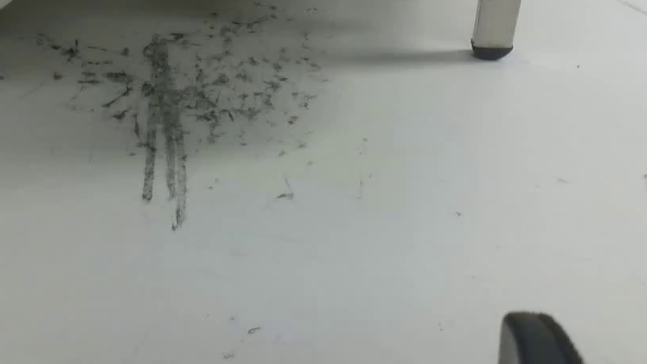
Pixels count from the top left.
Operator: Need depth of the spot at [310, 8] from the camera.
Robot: I'd say 0.432 m.
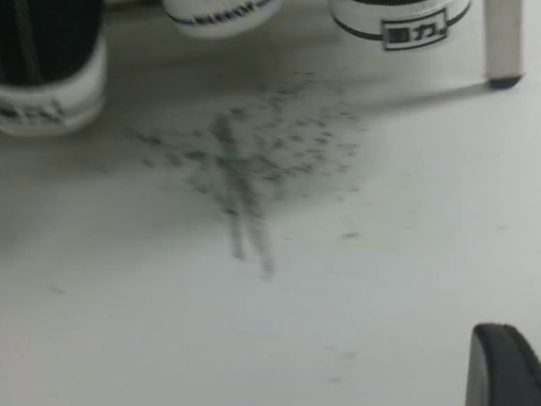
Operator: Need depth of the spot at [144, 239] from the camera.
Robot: I'd say 0.354 m.
